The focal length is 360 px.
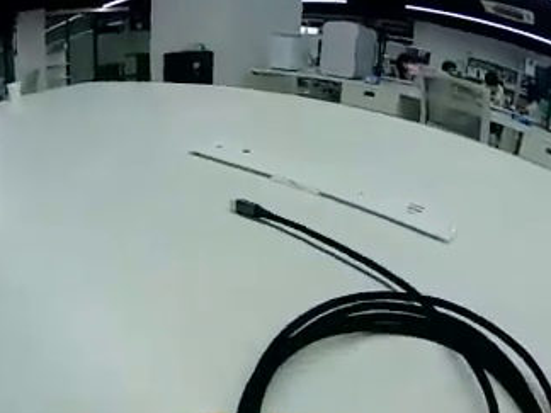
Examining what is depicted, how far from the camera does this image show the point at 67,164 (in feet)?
1.28

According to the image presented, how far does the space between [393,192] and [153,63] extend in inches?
138.30

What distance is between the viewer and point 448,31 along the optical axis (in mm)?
5348

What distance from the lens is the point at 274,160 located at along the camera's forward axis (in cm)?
41.4

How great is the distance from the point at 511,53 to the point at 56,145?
6.74 meters

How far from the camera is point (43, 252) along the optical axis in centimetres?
21.1

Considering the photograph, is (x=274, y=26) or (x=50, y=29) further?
(x=50, y=29)

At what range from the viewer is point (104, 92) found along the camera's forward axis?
1153 millimetres

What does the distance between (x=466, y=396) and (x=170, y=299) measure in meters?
0.16

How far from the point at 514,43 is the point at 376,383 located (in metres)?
6.83

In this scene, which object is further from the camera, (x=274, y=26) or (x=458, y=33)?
(x=458, y=33)

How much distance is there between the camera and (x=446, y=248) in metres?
0.26

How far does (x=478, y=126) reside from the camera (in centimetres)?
156.6

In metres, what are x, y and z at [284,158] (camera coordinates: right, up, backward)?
(0.012, 0.057, -0.428)

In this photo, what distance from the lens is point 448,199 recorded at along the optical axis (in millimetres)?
367

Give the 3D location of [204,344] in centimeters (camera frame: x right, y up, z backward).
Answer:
(-3.2, -6.3, -15.5)

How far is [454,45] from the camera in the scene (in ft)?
17.89

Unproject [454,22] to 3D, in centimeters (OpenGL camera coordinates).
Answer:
(314.9, 333.1, -516.0)

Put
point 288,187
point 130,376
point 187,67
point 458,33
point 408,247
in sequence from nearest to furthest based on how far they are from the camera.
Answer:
point 130,376 < point 408,247 < point 288,187 < point 187,67 < point 458,33

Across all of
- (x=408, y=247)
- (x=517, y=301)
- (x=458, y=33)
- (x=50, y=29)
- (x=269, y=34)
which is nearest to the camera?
(x=517, y=301)

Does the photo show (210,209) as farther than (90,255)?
Yes

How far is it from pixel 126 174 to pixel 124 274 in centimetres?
18.7

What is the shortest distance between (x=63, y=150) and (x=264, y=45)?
3036 millimetres
